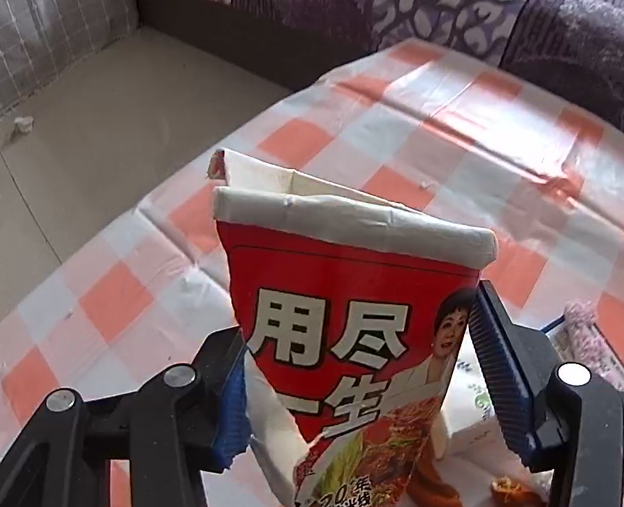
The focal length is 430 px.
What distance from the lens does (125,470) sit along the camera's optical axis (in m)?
0.232

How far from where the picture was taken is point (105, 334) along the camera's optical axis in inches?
12.02

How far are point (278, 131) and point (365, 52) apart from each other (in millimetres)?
310

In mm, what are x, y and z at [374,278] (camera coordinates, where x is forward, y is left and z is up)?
(79, -12, -5)

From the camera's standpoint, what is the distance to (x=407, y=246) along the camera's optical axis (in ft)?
0.257

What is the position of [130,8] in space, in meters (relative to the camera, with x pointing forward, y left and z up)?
(1.058, 0.588, 0.708)

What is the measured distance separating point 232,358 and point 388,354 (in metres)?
0.033

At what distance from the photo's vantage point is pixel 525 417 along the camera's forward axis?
2.67 inches

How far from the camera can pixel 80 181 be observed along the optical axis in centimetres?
76.7

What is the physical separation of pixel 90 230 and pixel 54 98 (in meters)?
0.552

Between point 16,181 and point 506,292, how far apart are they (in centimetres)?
97.7

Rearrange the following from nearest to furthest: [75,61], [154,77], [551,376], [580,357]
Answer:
[551,376]
[580,357]
[154,77]
[75,61]

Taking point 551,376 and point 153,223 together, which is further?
point 153,223

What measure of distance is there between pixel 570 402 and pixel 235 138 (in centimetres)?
39.7

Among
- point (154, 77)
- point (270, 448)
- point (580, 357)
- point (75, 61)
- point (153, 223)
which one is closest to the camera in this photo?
point (270, 448)

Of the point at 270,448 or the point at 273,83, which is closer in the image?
the point at 270,448

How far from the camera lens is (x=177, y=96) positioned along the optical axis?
90.5 centimetres

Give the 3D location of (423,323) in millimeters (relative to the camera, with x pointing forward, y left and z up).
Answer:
(87, -23, -15)

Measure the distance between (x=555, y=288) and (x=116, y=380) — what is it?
0.345m

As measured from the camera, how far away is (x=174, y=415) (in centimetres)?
7.1

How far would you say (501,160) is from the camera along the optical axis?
36.1 centimetres

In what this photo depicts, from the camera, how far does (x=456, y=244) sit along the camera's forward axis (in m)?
0.081

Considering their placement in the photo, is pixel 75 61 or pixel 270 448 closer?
pixel 270 448
